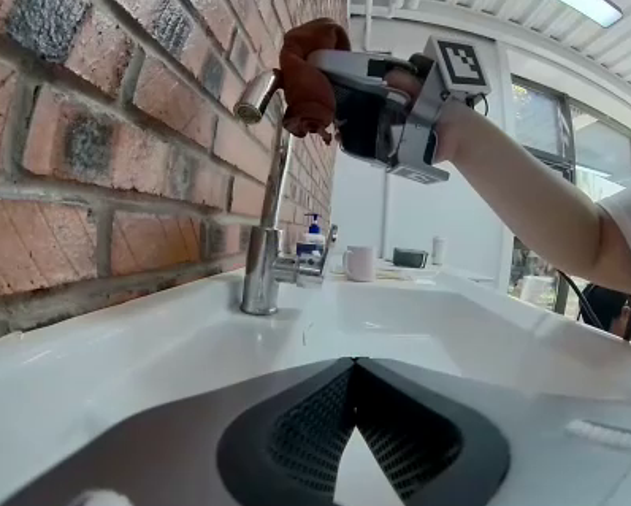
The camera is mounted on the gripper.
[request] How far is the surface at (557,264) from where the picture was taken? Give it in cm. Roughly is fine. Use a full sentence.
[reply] The camera depth at the surface at (557,264) is 18 centimeters.
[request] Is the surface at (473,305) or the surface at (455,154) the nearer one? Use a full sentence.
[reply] Between the surface at (473,305) and the surface at (455,154), the one more in the foreground is the surface at (455,154).
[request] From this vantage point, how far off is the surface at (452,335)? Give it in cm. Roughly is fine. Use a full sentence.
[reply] The range from the camera to the surface at (452,335) is 45 centimeters.
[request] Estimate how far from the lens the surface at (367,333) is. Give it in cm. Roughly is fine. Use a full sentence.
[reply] The surface at (367,333) sits 51 centimeters from the camera.
